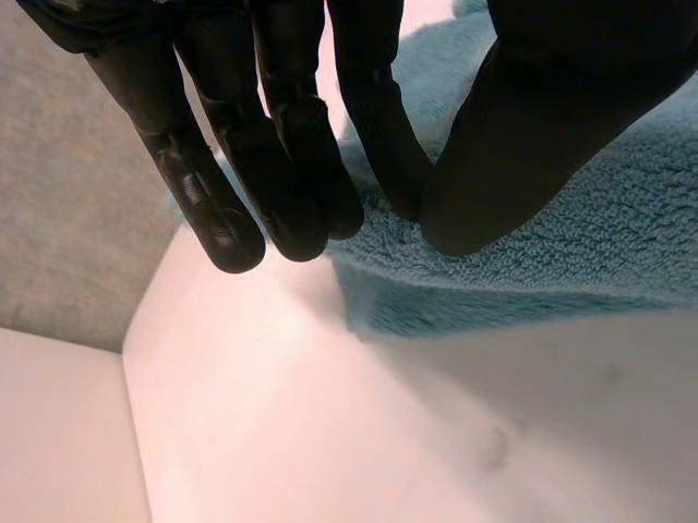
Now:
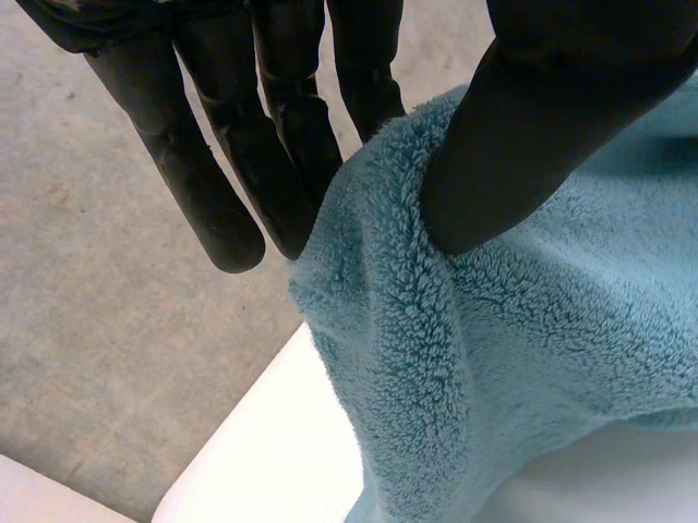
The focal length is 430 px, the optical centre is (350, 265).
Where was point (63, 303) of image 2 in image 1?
out of view
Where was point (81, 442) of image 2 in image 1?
[10, 284]
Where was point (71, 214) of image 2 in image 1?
out of view
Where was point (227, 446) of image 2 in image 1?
[178, 261]
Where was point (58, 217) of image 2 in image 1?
out of view
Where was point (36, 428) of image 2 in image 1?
out of view
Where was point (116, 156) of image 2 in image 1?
out of view
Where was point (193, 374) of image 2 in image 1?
[118, 191]
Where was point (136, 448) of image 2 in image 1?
[80, 281]
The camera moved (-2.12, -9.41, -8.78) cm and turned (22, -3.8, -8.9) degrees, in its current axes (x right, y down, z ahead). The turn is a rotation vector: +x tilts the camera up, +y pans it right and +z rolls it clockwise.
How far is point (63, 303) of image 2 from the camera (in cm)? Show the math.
Match in image 1: out of view, so can't triangulate
Depth ≈ 61.0 cm
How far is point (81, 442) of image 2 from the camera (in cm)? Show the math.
Match in image 1: (10, 284)
Lens distortion: small
Without the rotation = (10, 284) rotated by (-22, 3.8, 8.9) degrees = (21, 400)
Parallax in x = 21 − 81 = -60 px
Pixels from centre = 21 − 350 = -329 px
Depth = (focal length × move right − pixels from centre × move ahead) ÷ parallax = (430 × (-2.12) − (-329) × (-8.78)) ÷ (-60) = (-911.6 − 2888.62) ÷ (-60) = -3800.22 ÷ (-60) = 63.3 cm
